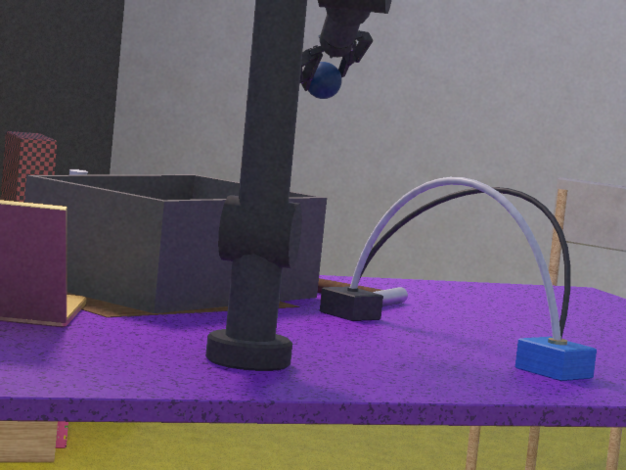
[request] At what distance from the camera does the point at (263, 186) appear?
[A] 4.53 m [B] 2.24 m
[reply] B
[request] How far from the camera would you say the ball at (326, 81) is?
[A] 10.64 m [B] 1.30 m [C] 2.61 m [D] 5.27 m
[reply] C
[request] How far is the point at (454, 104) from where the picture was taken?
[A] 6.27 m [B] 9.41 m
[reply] A
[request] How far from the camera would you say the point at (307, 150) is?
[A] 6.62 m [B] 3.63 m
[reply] A
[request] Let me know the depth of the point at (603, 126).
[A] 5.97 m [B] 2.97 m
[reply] A
